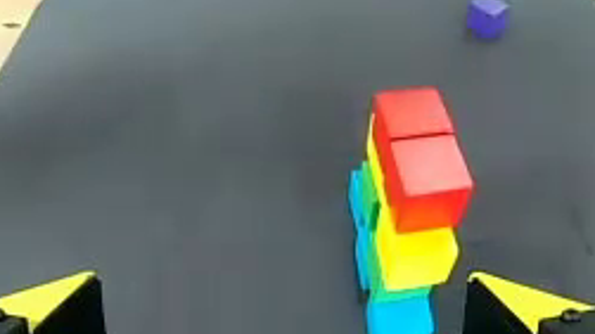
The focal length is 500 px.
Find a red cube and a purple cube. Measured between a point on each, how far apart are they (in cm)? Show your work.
Red cube: at (425, 171), depth ≈ 20.3 cm
Purple cube: at (484, 15), depth ≈ 46.1 cm
Offset across the image ≈ 17.1 cm
Depth offset = 46.1 - 20.3 = 25.8 cm
Total distance = sqrt(offset across the image^2 + depth offset^2) = sqrt(17.1^2 + 25.8^2) = 31.0 cm
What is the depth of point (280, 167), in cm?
35.9
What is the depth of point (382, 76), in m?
0.43
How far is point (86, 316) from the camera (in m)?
0.10
